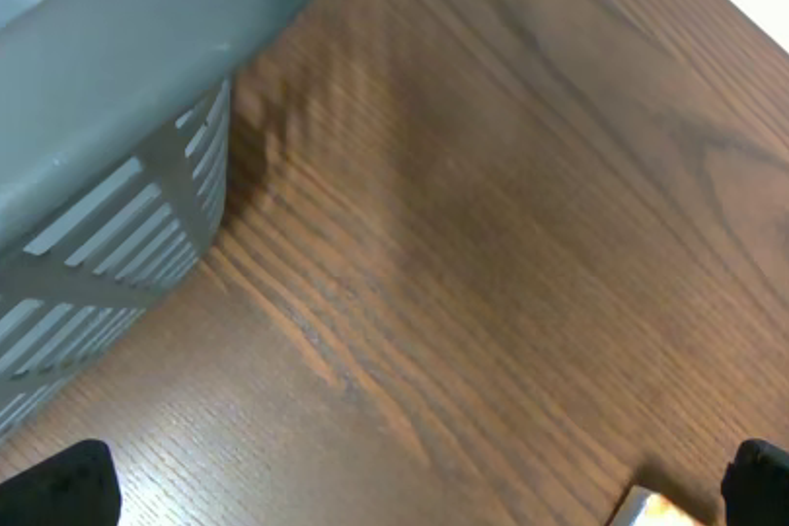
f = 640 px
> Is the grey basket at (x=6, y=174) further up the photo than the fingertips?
yes
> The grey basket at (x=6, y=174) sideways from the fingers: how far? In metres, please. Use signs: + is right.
-0.050
